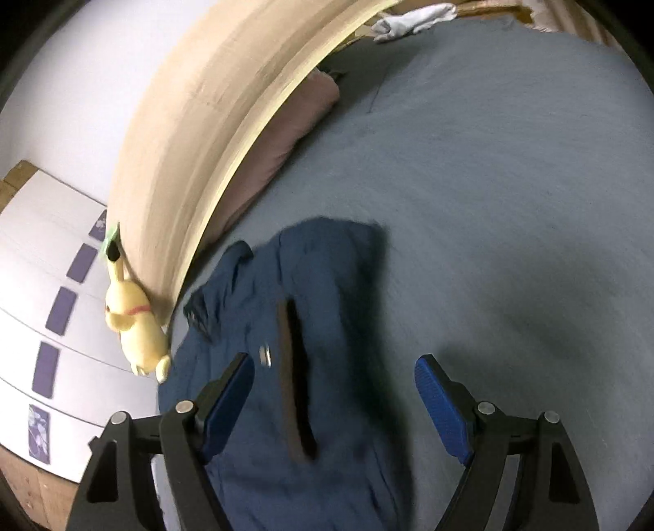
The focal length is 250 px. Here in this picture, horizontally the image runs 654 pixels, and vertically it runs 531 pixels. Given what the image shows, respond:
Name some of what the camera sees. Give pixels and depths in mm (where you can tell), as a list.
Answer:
- yellow plush toy [134, 326]: 533 mm
- brown-edged dark slit [292, 379]: 154 mm
- white cloth [413, 18]
- wooden headboard [183, 143]: 362 mm
- brownish pillow [286, 143]: 462 mm

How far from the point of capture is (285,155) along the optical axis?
19.07 inches

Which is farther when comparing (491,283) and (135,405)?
(135,405)

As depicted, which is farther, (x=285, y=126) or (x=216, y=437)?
(x=285, y=126)

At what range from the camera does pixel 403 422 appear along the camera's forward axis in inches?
5.12

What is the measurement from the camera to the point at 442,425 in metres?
0.078

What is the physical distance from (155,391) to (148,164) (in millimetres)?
1312

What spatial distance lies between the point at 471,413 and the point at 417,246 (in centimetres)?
12.7

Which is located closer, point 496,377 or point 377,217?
point 496,377

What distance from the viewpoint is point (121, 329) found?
51.5 centimetres

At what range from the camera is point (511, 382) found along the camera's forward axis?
0.318ft

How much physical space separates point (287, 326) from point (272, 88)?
1.282 feet

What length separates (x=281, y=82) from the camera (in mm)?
310

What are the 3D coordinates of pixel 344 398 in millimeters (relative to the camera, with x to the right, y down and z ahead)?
(9, 66, 139)

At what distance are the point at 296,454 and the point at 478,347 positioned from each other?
0.407 feet

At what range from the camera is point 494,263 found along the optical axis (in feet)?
0.416

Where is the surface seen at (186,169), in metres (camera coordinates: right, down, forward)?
(-0.286, -0.234, 0.402)

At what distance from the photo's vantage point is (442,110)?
0.665ft
